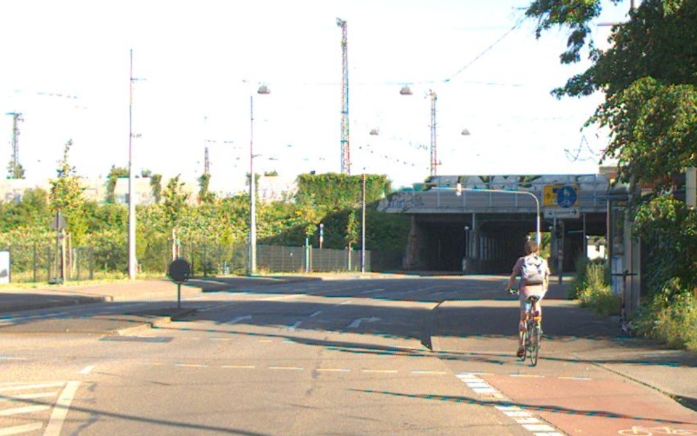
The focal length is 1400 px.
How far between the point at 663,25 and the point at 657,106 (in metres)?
1.85

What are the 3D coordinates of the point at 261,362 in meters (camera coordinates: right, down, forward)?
(-1.29, 2.06, 21.14)

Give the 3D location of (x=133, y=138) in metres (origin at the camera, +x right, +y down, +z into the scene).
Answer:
(-9.88, -3.48, 66.28)

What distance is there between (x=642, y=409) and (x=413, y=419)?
10.1 feet

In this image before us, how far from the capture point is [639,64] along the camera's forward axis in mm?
26601

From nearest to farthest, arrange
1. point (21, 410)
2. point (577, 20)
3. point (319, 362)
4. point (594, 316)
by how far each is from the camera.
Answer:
point (21, 410), point (319, 362), point (577, 20), point (594, 316)

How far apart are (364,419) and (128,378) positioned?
17.0ft

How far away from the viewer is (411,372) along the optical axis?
19652 mm

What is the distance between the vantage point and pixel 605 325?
30168 mm

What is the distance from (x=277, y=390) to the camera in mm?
16490

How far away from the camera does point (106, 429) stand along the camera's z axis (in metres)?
12.2

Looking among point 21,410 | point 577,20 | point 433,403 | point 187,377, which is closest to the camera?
point 21,410

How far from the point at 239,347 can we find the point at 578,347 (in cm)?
628

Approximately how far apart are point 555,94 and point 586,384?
36.8 ft

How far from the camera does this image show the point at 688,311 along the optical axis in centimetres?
2510

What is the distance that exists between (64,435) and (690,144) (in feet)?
55.3

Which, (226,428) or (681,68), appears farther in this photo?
(681,68)

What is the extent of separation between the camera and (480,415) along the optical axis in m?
14.0

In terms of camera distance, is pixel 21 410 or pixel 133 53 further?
pixel 133 53

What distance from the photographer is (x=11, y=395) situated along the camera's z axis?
48.5 feet

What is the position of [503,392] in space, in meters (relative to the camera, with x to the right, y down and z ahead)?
(1.86, 2.00, 16.76)

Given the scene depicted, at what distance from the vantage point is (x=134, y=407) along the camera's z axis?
45.7ft

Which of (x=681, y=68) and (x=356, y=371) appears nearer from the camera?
(x=356, y=371)
